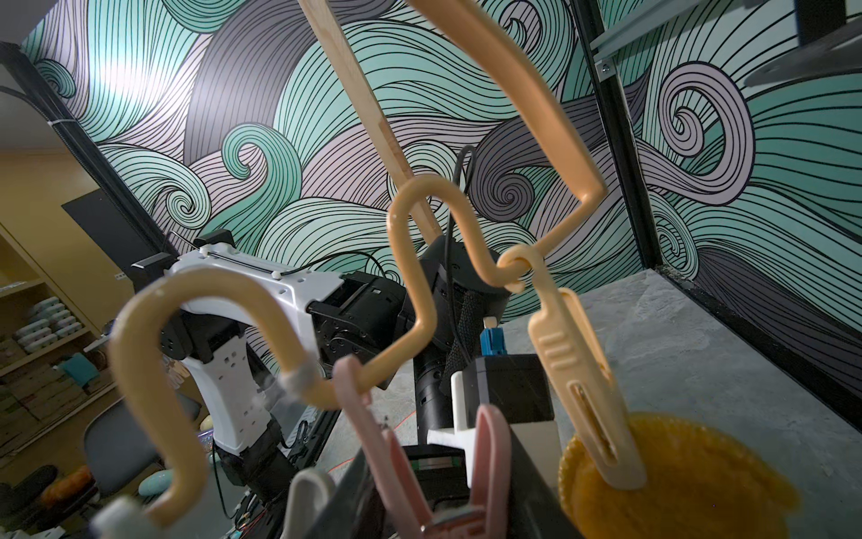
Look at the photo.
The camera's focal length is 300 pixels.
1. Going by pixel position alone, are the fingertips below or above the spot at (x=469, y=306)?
below
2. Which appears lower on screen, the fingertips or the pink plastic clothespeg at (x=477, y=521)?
the pink plastic clothespeg at (x=477, y=521)
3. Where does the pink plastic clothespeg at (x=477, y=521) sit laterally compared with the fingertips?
right 0.8 centimetres
